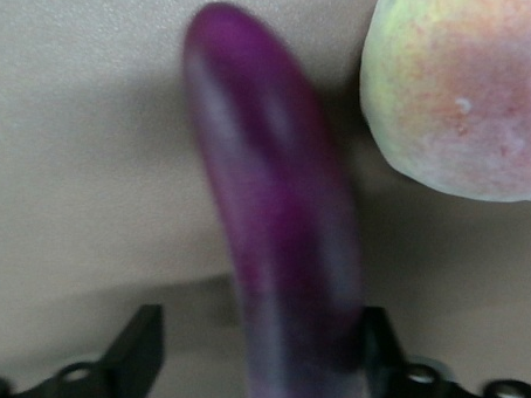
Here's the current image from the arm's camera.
teleop check: sideways distance from claw to the purple eggplant located at x=276, y=255? Answer in inches. Format: JSON Positive means right. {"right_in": 0.3}
